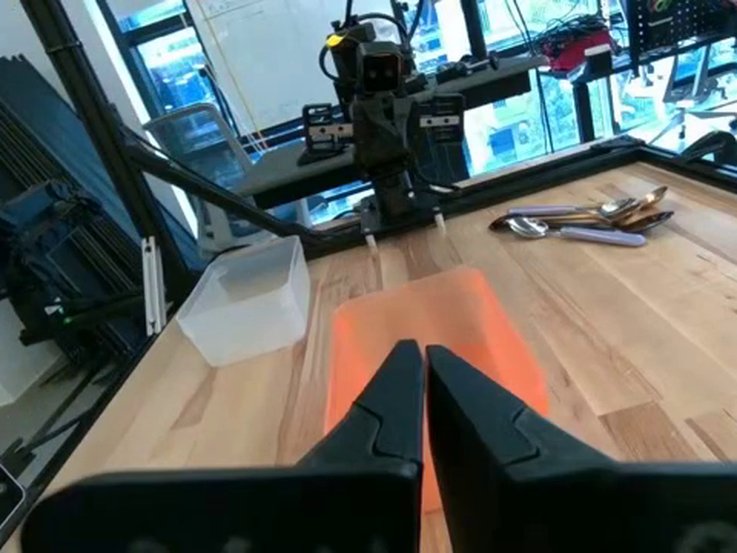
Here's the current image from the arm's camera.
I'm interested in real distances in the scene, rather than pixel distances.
point-to-point distance the spot at pixel (126,185)–the spot at pixel (703,23):
2.3 m
camera range gap the spot at pixel (547,77) over the spot at pixel (650,46):
0.7 m
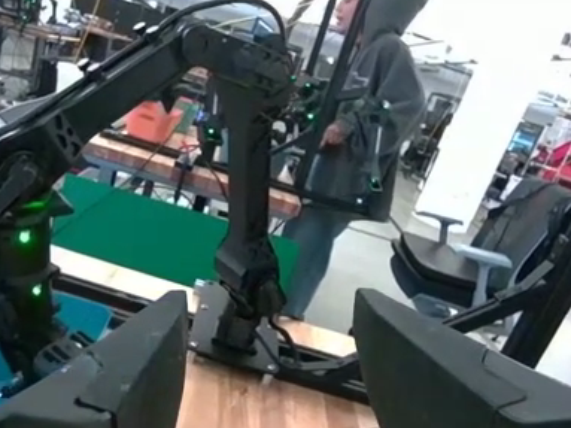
point-to-point distance the spot at pixel (561,355)–the spot at pixel (436,270):
1.8 m
camera range gap the spot at pixel (561,355) over the spot at pixel (136,96):
3.1 m
